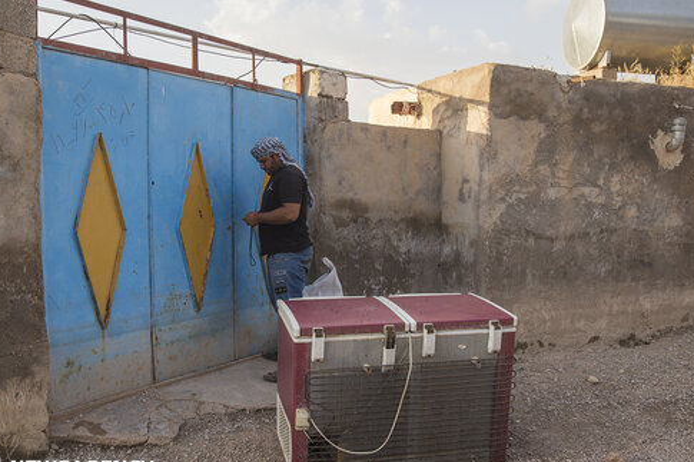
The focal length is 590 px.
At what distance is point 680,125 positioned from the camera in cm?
574

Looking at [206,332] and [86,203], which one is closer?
[86,203]

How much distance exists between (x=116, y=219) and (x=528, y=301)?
349 centimetres

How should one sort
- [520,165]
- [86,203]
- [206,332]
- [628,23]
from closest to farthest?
[86,203] → [206,332] → [520,165] → [628,23]

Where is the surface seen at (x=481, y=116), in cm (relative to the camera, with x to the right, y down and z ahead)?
(113, -96, 503)

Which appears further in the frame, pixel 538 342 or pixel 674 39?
pixel 674 39

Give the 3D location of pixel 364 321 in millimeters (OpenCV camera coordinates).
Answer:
(83, 439, 2880)

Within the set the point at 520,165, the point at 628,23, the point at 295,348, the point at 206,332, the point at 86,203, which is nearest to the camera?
the point at 295,348

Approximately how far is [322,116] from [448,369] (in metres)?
2.78

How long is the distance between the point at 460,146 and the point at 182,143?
2.46 m

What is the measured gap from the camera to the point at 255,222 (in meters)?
3.97

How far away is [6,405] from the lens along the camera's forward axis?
290cm

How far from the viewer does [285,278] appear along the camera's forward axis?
13.0 ft

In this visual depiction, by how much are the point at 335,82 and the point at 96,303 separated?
2.70 m

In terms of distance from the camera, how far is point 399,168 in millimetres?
5317

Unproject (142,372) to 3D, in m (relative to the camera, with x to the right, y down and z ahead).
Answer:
(-1.36, 0.94, 3.88)

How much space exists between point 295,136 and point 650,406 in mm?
3336

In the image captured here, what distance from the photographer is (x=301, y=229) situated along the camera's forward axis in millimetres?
4047

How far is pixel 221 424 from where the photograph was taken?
11.7 ft

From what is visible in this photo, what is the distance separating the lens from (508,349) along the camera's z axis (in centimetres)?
303

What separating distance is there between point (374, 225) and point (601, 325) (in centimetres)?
237

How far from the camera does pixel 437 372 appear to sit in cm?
294

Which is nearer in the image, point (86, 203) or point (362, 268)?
point (86, 203)
